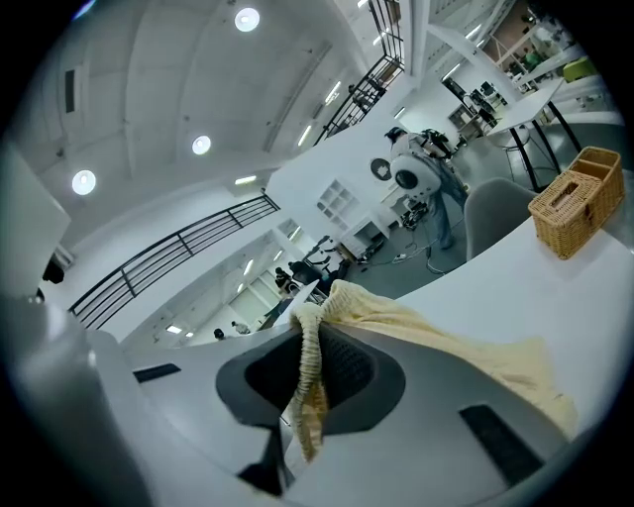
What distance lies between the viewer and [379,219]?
3.438 metres

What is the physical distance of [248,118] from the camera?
3687 mm

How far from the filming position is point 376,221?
344.4 cm
